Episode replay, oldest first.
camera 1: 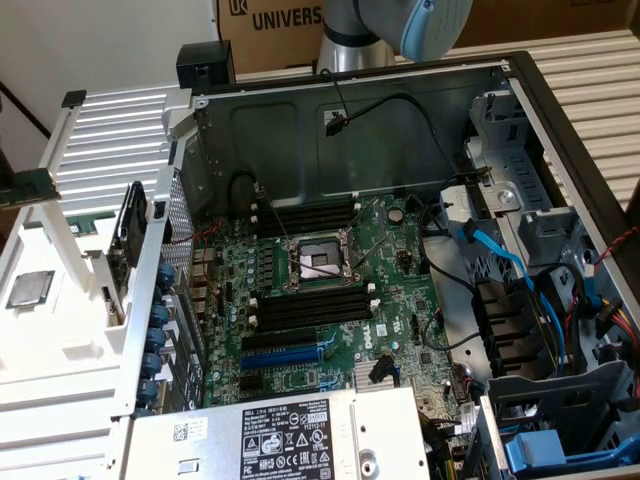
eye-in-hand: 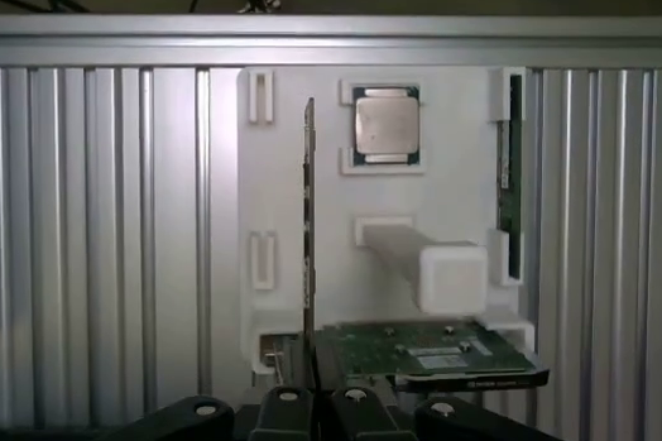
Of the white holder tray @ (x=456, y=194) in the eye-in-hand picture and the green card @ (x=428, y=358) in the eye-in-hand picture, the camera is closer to the green card.
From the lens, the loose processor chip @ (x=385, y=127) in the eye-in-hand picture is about 32.4 centimeters away.
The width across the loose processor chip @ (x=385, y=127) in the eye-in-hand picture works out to 4.3 centimeters.
